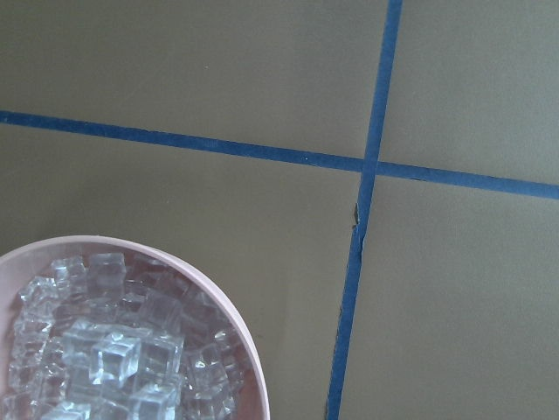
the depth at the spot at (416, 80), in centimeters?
about 29.9 cm
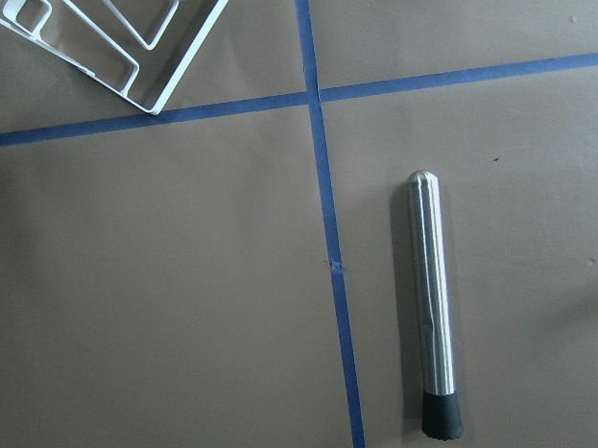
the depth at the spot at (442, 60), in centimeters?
about 34.4 cm
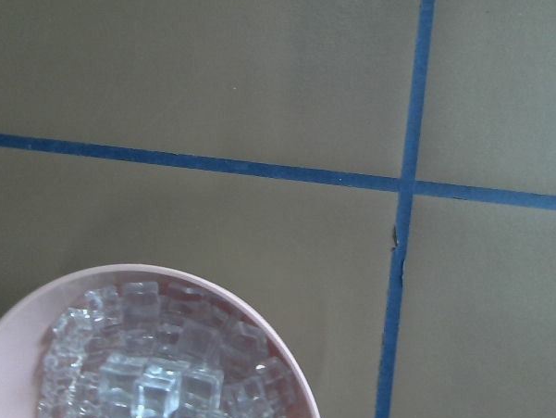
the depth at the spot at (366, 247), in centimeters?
about 31.0 cm
